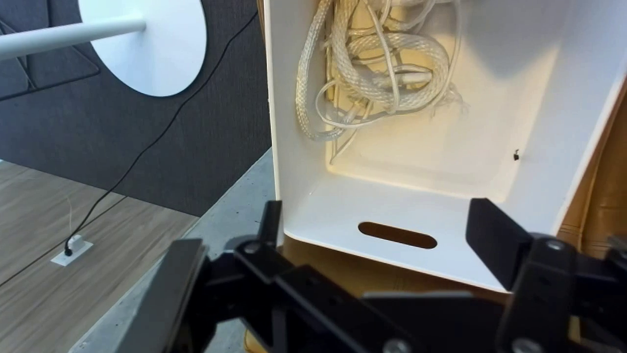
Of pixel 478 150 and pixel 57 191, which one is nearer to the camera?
pixel 478 150

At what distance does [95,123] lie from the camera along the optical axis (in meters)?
1.719

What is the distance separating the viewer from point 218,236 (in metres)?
0.794

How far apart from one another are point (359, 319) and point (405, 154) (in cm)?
45.7

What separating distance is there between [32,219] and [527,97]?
6.644 ft

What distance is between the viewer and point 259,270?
0.107 meters

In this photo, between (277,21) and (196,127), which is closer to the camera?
(277,21)

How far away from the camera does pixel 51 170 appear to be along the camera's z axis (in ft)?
6.567

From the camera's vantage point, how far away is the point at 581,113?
31.5cm

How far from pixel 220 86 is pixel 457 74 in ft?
3.696

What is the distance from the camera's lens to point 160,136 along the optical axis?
1.621 meters

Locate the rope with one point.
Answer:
[363, 86]

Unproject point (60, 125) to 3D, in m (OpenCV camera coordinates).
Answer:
(-1.265, -0.260, 1.806)

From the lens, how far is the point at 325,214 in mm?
506

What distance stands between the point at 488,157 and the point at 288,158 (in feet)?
0.872

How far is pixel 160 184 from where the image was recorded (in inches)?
69.28

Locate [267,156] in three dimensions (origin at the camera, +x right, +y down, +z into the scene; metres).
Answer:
(-0.136, -0.063, 1.077)

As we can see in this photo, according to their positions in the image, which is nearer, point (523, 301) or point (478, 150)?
point (523, 301)
